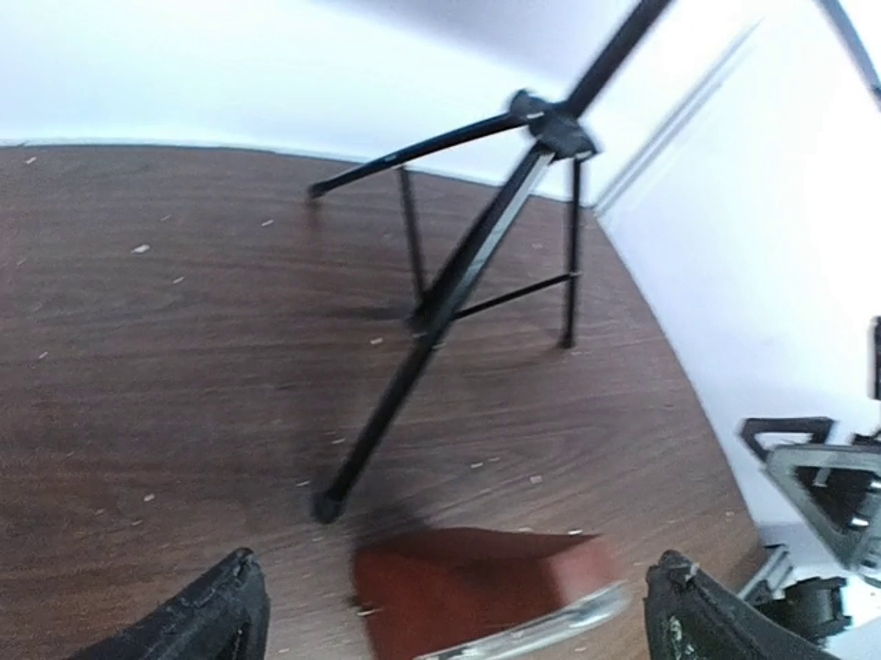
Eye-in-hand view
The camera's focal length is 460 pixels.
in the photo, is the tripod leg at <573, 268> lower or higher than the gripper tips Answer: Higher.
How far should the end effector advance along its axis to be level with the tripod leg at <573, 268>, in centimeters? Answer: 35.7 cm.
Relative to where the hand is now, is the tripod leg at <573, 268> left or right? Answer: Right.
